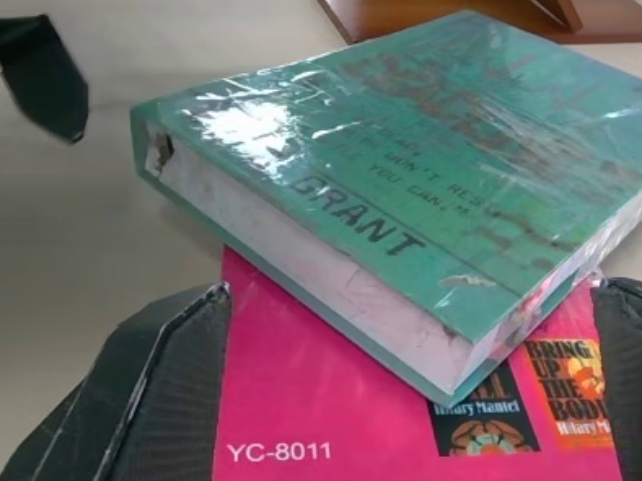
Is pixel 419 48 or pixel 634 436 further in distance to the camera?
pixel 419 48

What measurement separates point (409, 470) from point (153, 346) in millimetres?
124

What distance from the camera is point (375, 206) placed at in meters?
0.219

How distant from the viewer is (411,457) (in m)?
0.182

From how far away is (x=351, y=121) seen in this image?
265 millimetres

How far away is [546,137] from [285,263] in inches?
5.18

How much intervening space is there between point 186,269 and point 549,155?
15.5cm

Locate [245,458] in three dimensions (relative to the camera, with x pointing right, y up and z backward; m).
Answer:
(-0.020, -0.059, -0.177)

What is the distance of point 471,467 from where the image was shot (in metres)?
0.181

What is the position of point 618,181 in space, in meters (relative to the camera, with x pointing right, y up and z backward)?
(0.119, 0.024, -0.252)

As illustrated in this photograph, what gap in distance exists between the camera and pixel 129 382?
0.228 feet

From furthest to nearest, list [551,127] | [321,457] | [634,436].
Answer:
[551,127] > [321,457] > [634,436]

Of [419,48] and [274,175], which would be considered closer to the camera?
[274,175]

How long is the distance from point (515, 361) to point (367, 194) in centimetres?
7.5

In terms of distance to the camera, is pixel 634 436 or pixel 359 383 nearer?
pixel 634 436

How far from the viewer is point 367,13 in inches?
17.99

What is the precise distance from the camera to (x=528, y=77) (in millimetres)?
320

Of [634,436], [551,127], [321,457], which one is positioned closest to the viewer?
[634,436]

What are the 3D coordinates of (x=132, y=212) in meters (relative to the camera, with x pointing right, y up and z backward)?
(-0.081, 0.012, -0.281)

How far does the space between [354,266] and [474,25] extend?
8.99 inches

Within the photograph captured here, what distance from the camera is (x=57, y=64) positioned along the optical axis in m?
0.260

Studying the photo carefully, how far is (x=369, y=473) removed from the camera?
0.177 m

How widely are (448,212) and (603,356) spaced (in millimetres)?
125
